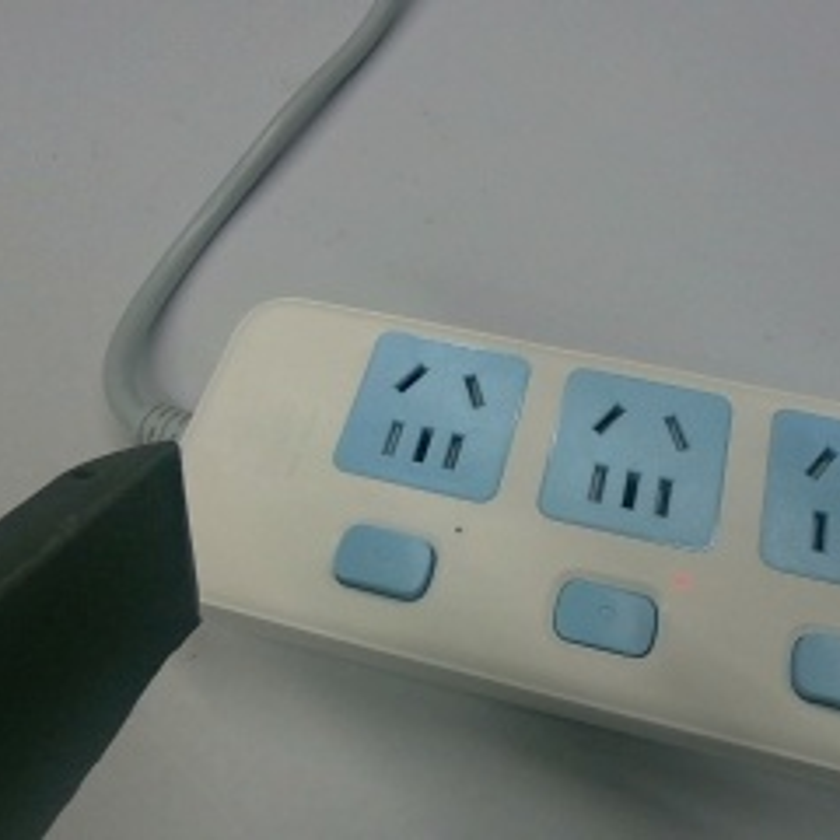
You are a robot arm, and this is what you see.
**Roughly how long would you say the small blue oval switch at (383, 558) is? Report lengths in mm. Digits only.**
18

**Edge to edge, how wide is the small blue oval switch at (383, 558)? Report lengths in mm. Digits only.**
12

